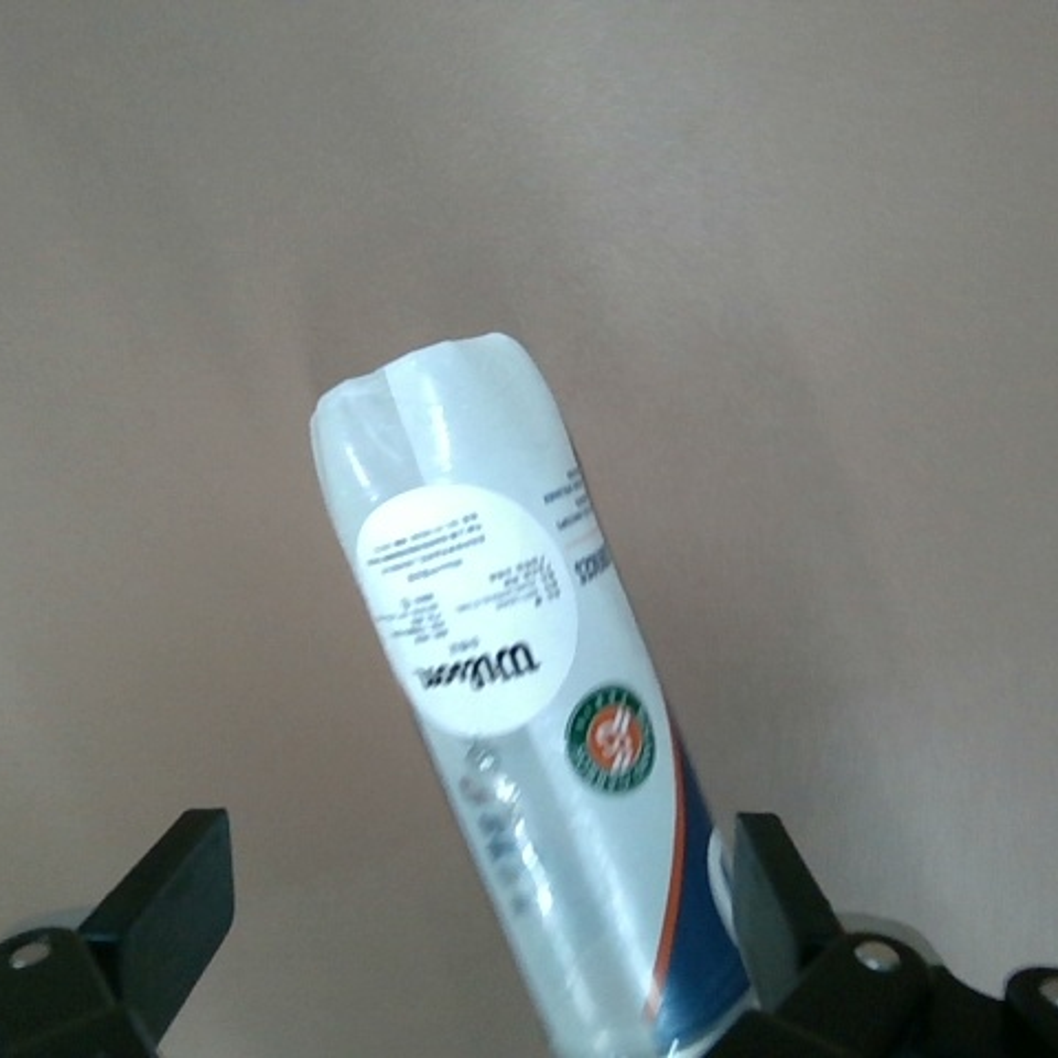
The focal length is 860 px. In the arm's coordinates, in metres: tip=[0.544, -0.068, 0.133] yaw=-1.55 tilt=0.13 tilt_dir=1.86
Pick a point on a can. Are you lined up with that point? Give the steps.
Can: pixel (510, 730)
Going straight down, the gripper lands at: (529, 740)
Error right in the image ≈ -0.005 m
Error up in the image ≈ 0.003 m
Image right, in the arm's axes = (cos(yaw), sin(yaw)) = (cos(-1.55), sin(-1.55)) = (0.021, -1.000)
Image up, in the arm's axes = (-sin(yaw), cos(yaw)) = (1.000, 0.021)
Move = error right · image right + error up · image up = -0.005 · (0.021, -1.000) + 0.003 · (1.000, 0.021) = (0.003, 0.005) m
New position = tip + move = (0.544, -0.068) + (0.003, 0.005) = (0.547, -0.063) m
Distance to move = √(0.003² + 0.005²) = 0.006 m
Lined up (within 0.02 m)? 0.006 < 0.02, so yes
